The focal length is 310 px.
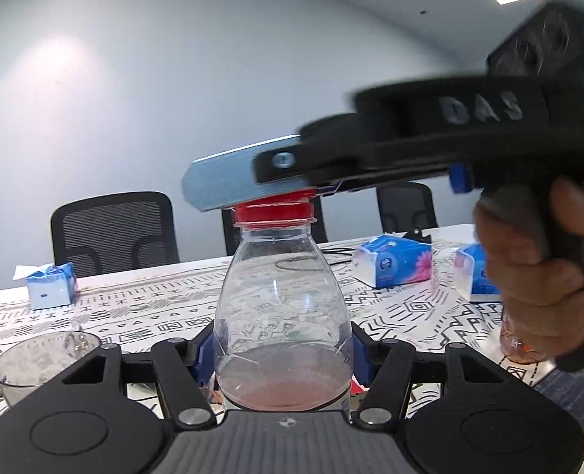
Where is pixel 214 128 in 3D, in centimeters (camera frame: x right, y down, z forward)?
(-48.0, -68.3, 180.1)

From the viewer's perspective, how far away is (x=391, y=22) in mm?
2547

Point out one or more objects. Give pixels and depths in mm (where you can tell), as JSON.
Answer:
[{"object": "small blue box", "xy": [52, 286], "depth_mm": 507}, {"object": "clear plastic bottle", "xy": [284, 306]}, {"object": "clear measuring cup", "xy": [42, 362]}, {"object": "red cap", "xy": [273, 213], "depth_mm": 113}]

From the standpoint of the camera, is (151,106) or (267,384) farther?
(151,106)

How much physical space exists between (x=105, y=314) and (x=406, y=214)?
53.90 inches

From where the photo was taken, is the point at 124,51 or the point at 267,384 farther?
the point at 124,51

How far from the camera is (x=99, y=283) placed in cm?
71.0

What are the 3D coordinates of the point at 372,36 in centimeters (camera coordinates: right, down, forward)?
(76.8, -193.3, 240.7)

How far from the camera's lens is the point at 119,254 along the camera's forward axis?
96.5 cm

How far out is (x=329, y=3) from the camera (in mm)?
2201

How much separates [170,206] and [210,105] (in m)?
1.049

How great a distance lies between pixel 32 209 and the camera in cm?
128.5

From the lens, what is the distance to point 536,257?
0.095 metres

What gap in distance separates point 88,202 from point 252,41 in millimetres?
1679

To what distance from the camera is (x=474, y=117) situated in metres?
0.057

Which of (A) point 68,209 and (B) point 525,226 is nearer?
(B) point 525,226

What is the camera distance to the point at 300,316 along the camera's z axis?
0.110 meters

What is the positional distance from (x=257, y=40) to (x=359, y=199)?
1.425m
